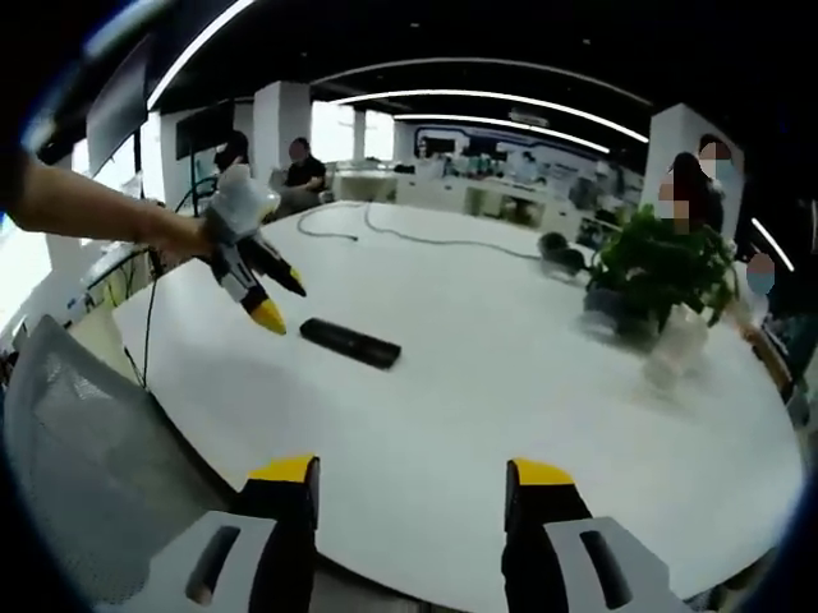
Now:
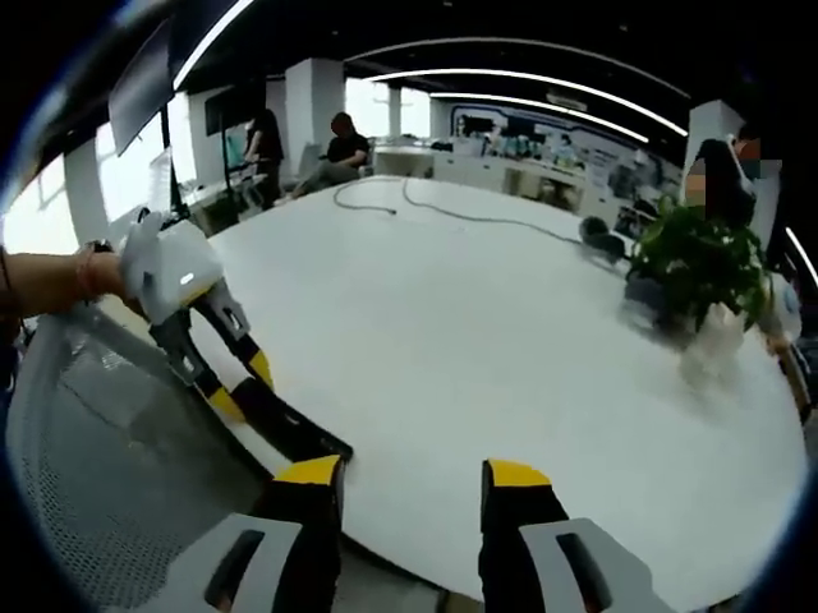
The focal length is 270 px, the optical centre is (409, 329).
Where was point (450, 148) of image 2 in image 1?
[412, 171]
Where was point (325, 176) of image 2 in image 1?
[287, 203]
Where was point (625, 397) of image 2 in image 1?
[592, 404]
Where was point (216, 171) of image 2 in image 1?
[184, 197]
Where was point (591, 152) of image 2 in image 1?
[551, 167]
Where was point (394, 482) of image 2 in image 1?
[369, 501]
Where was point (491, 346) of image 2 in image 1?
[454, 367]
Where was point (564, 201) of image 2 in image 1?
[526, 217]
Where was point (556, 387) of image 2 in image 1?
[521, 401]
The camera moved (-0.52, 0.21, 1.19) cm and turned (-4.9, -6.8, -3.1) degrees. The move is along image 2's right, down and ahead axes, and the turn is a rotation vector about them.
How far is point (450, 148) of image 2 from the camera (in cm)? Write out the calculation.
In image 1: (412, 171)
Lens distortion: too large to triangulate
Depth ≈ 270.5 cm
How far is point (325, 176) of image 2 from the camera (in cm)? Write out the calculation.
In image 1: (287, 203)
Lens distortion: too large to triangulate
Depth ≈ 199.3 cm
